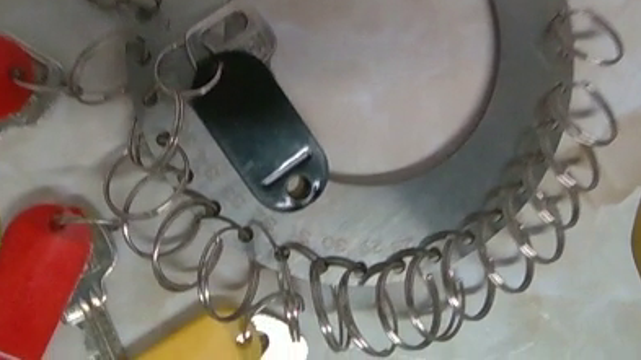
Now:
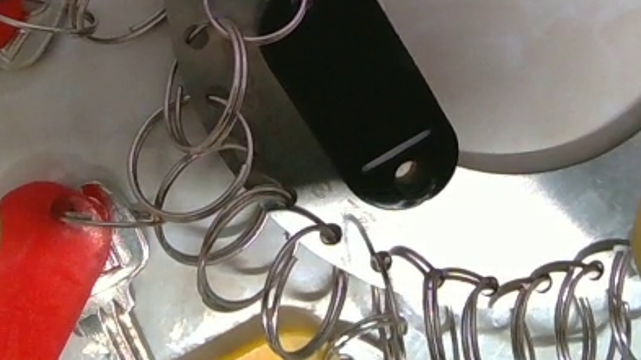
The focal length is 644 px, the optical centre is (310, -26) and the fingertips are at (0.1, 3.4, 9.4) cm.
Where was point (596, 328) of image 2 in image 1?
[441, 302]
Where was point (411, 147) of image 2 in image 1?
[297, 165]
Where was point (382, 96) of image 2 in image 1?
[274, 130]
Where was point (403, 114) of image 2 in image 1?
[290, 143]
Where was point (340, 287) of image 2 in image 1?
[254, 277]
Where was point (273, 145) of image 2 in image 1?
[203, 171]
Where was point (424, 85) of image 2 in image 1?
[304, 126]
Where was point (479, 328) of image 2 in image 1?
[352, 301]
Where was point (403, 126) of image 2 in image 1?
[291, 151]
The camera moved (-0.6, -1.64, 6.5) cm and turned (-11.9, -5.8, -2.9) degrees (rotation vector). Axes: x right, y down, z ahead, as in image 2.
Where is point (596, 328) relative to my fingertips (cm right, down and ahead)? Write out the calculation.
In image 1: (441, 302)
Lens distortion: small
Without the rotation = (441, 302) rotated by (11.9, 5.8, 2.9) degrees = (485, 160)
Parallax in y = 160 - 328 = -168 px
Pixels from centre = 160 - (-26) = 186 px
Depth = (focal length * move down - pixels from centre * move ahead) / parallax = (644 * (-1.64) - 186 * 6.5) / (-168) = (-1056.16 - 1209) / (-168) = -2265.16 / (-168) = 13.5 cm
Right of the camera = (x - centre x) * depth / focal length = (596 - 310) * 13.5 / 644 = 6.0 cm
Down from the camera = (y - centre y) * depth / focal length = (328 - (-26)) * 13.5 / 644 = 7.4 cm
Offset = (right, down, depth) - fingertips = (6.0, 7.4, 13.5) - (0.1, 3.4, 9.4) = (5.9, 4.0, 4.1) cm
Is that point where the fingertips would close? no
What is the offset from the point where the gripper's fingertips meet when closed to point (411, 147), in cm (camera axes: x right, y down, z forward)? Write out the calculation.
In image 1: (297, 165)
Lens distortion: small
Without the rotation = (297, 165) rotated by (11.9, 5.8, 2.9) degrees = (356, 27)
Parallax in y = 27 - 147 = -120 px
Pixels from centre = 27 - (-26) = 53 px
Depth = (focal length * move down - pixels from centre * move ahead) / parallax = (644 * (-1.64) - 53 * 6.5) / (-120) = (-1056.16 - 344.5) / (-120) = -1400.66 / (-120) = 11.7 cm
Right of the camera = (x - centre x) * depth / focal length = (411 - 310) * 11.7 / 644 = 1.8 cm
Down from the camera = (y - centre y) * depth / focal length = (147 - (-26)) * 11.7 / 644 = 3.1 cm
Offset = (right, down, depth) - fingertips = (1.8, 3.1, 11.7) - (0.1, 3.4, 9.4) = (1.7, -0.3, 2.3) cm
Is that point where the fingertips would close? no
